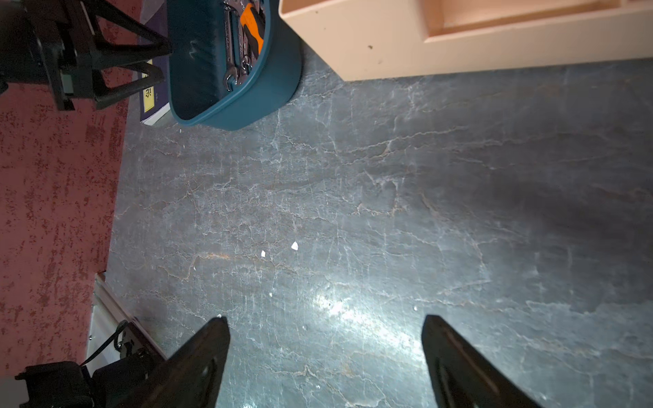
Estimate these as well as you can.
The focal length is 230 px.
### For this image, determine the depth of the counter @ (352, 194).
8.6 in or so.

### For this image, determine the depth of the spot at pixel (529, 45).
5.4 in or so.

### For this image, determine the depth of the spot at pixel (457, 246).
6.8 in or so.

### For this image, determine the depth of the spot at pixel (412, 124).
7.7 in or so.

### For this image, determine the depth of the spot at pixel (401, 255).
7.6 in or so.

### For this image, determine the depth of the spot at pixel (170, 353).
14.6 in or so.

